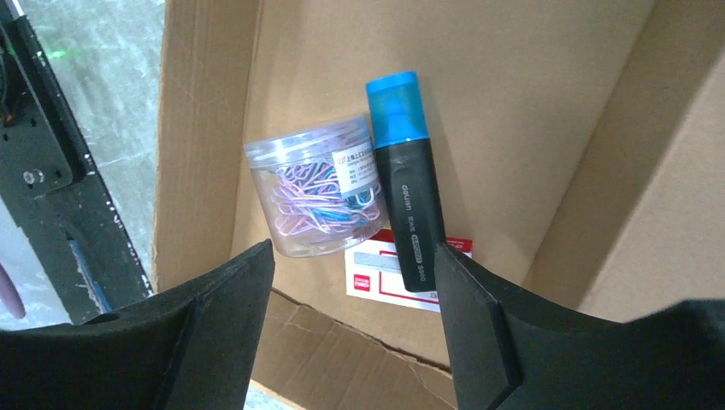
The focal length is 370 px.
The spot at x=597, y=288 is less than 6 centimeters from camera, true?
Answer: no
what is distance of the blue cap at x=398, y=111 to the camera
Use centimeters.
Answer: 17.2 centimeters from the camera.
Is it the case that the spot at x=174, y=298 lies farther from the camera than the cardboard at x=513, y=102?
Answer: no
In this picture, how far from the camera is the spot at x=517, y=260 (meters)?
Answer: I'd say 0.192 meters.
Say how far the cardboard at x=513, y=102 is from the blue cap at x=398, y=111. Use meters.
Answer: I get 0.053 meters.
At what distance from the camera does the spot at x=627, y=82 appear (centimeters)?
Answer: Approximately 14.6 centimeters.
